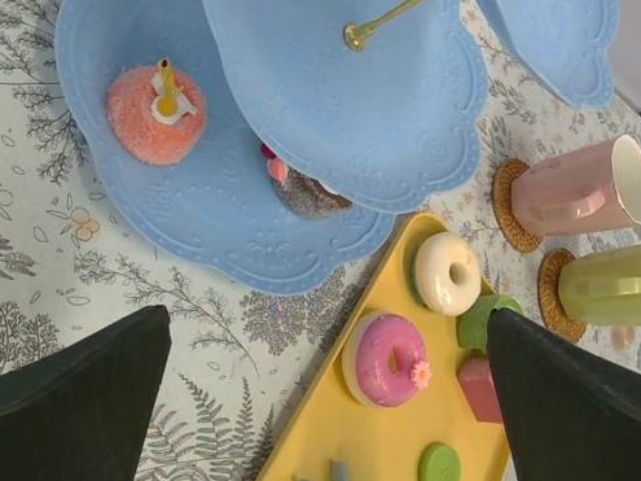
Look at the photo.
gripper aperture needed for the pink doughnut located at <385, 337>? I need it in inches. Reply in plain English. The span of the pink doughnut located at <385, 337> from edge to edge is 2.5 in.
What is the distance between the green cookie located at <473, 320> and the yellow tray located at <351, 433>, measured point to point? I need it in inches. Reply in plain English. The distance from the green cookie located at <473, 320> to the yellow tray located at <351, 433> is 5.9 in.
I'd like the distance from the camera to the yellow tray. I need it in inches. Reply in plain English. The image puts the yellow tray at a depth of 15.6 in.
